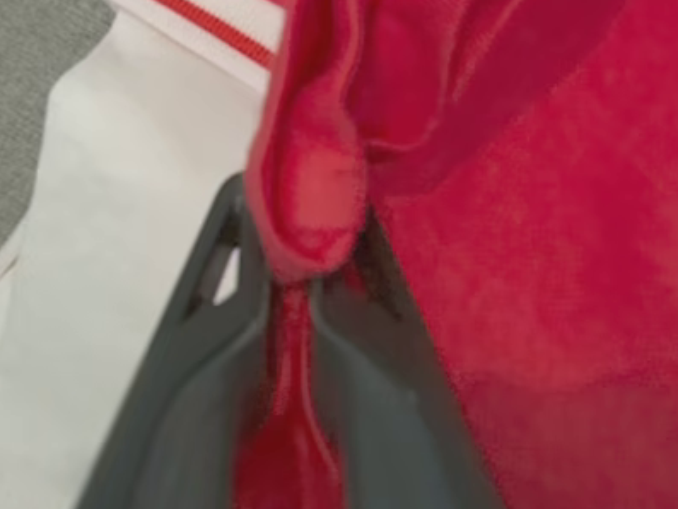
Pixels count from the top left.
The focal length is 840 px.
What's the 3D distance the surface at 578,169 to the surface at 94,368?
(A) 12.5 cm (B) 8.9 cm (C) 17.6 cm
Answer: B
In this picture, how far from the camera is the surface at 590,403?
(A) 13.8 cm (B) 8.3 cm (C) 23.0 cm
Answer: A
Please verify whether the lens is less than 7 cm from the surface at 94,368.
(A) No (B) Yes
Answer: A
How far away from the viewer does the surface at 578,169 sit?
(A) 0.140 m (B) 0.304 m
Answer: A
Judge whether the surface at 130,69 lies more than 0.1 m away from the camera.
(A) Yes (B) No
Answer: A
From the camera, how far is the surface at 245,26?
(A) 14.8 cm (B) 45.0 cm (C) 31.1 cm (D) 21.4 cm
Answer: A
